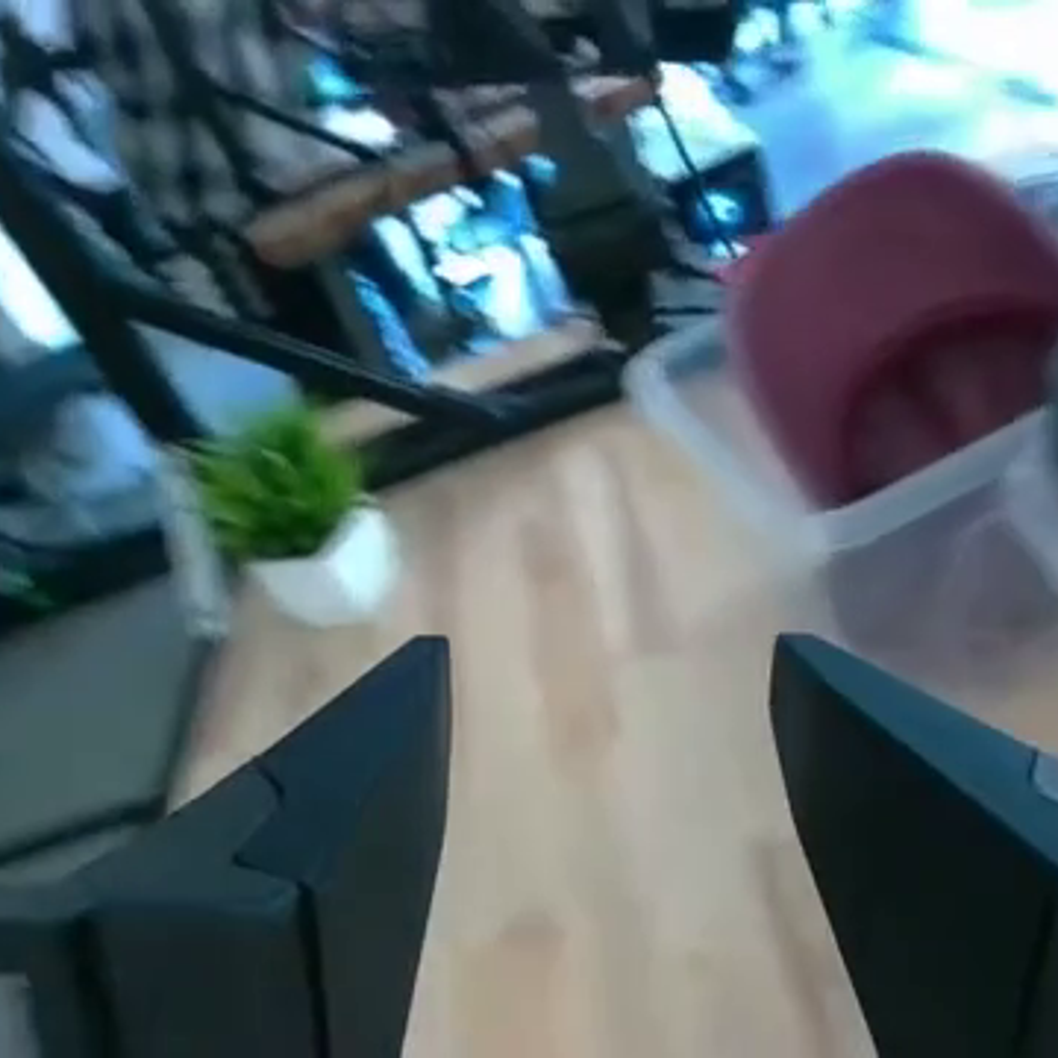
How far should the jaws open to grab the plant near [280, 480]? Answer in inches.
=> 4.1
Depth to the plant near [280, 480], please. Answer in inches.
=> 23.7
